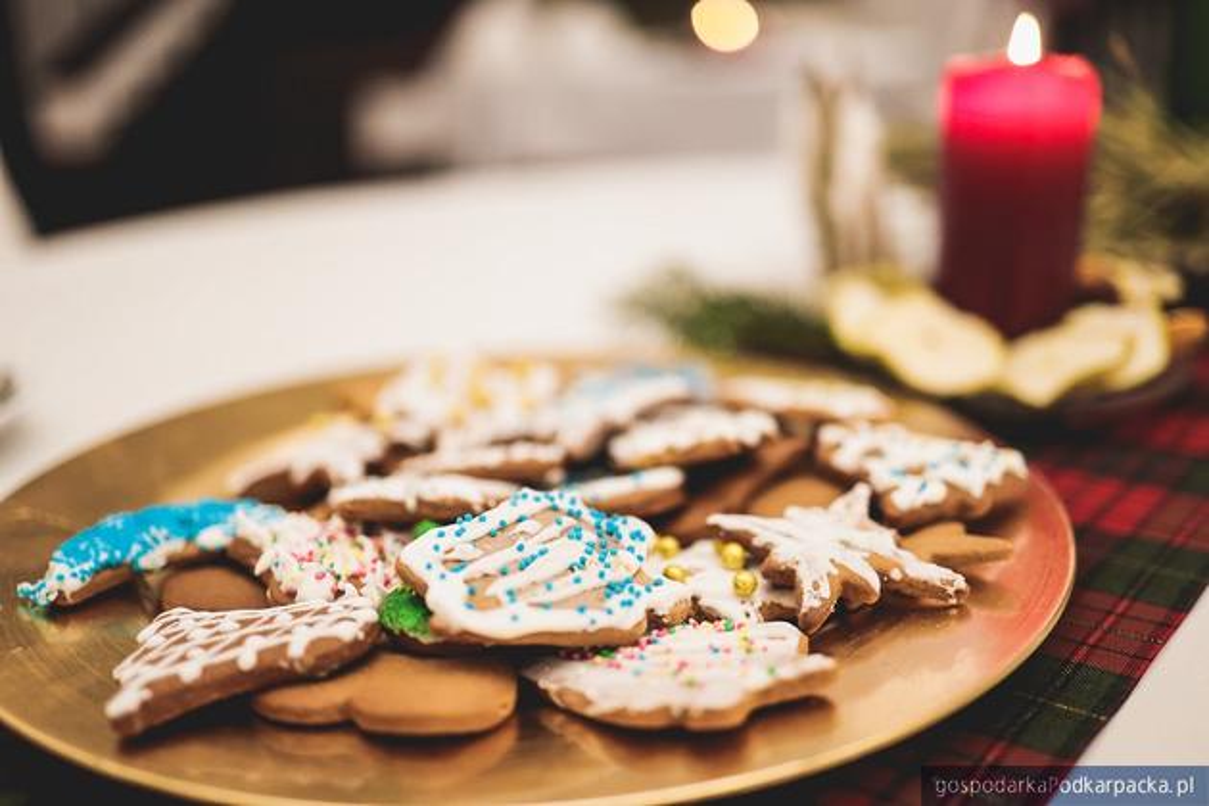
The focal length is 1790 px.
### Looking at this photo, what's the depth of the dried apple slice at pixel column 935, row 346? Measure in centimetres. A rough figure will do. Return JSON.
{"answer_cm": 65}

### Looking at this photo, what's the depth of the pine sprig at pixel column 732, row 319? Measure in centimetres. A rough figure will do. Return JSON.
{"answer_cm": 71}

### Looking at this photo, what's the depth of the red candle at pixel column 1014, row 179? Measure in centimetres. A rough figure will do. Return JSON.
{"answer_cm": 65}

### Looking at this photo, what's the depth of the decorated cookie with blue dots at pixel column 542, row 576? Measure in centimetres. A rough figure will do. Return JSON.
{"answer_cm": 47}

